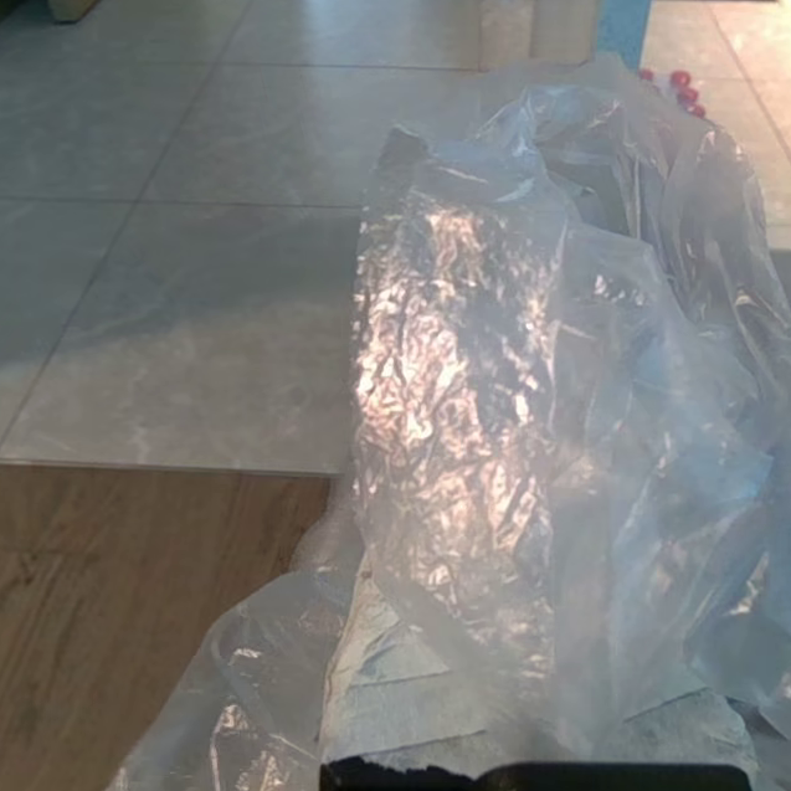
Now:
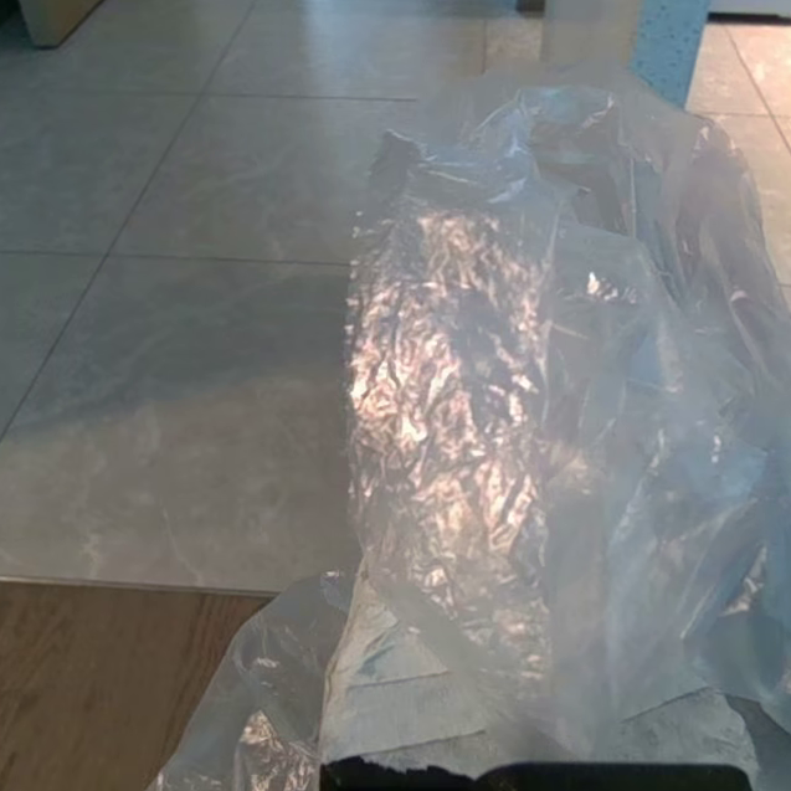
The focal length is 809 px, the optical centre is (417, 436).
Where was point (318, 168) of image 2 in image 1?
[327, 126]
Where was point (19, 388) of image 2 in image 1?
[64, 311]
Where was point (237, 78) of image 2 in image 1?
[248, 49]
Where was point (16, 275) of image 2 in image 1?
[54, 218]
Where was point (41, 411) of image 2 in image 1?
[86, 330]
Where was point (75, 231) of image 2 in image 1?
[105, 181]
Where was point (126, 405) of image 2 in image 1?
[162, 325]
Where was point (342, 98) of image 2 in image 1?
[347, 66]
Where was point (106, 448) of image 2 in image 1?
[146, 360]
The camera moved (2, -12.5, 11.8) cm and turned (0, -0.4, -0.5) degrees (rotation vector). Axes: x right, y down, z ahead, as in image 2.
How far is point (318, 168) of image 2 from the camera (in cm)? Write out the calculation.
Same point in image 1: (327, 126)
Lens distortion: small
Corrected for the turn = (327, 126) rotated by (0, 0.4, 0.5) degrees = (335, 125)
Shift in y = 125 − 168 = -43 px
Pixels from centre = 125 − 436 = -311 px
Depth = (focal length × move down − pixels from centre × move ahead) / shift = (809 × (-12.5) − (-311) × 11.8) / (-43) = (-10112.5 − (-3669.8)) / (-43) = -6442.7 / (-43) = 149.8 cm
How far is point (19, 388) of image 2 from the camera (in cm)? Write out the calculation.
Same point in image 1: (64, 311)
Lens distortion: small
Corrected for the turn = (64, 311) rotated by (0, 0.4, 0.5) degrees = (72, 308)
Shift in y = 308 − 388 = -80 px
Pixels from centre = 308 − 436 = -128 px
Depth = (focal length × move down − pixels from centre × move ahead) / shift = (809 × (-12.5) − (-128) × 11.8) / (-80) = (-10112.5 − (-1510.4)) / (-80) = -8602.1 / (-80) = 107.5 cm
